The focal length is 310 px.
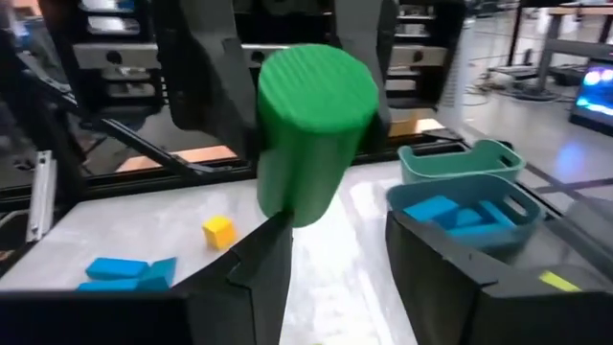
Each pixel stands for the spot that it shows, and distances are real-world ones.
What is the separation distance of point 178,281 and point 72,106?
0.366 metres

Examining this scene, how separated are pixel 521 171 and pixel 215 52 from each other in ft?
1.495

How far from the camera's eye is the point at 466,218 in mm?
396

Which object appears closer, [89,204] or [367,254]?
[367,254]

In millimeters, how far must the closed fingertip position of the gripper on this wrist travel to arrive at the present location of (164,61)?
93

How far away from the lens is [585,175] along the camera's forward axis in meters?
1.982

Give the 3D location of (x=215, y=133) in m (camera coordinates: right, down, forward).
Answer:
(-0.036, -0.016, 0.125)

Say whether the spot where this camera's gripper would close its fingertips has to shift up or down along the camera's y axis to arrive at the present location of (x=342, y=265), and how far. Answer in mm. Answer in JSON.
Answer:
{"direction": "down", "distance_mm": 94}

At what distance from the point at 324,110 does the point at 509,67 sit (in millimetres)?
4653

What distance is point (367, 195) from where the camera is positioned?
0.512 meters

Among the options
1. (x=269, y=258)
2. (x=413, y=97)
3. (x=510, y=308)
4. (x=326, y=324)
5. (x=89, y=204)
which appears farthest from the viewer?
(x=89, y=204)

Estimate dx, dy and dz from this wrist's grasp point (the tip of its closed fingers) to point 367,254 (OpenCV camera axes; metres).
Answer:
(0.066, 0.083, 0.282)

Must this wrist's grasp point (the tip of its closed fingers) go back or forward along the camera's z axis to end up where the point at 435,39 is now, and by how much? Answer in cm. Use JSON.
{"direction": "forward", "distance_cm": 5.5}

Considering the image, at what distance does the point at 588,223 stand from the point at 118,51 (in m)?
0.495

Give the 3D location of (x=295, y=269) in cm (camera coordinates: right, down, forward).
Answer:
(-1.3, 11.8, 38.1)

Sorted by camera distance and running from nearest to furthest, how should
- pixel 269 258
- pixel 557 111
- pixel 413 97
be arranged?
1. pixel 269 258
2. pixel 413 97
3. pixel 557 111

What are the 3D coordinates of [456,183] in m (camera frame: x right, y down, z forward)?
(0.195, 0.013, 0.403)

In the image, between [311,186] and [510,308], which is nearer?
[510,308]

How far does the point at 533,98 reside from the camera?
10.866ft

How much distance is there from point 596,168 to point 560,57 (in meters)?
1.794

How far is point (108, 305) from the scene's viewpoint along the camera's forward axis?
3.6cm

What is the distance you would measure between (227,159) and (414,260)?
597mm

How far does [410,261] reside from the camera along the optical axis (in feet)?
0.278

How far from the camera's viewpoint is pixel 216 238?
42.9 cm

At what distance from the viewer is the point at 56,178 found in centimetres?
54.8

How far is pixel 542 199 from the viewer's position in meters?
0.421

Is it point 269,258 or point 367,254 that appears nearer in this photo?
point 269,258
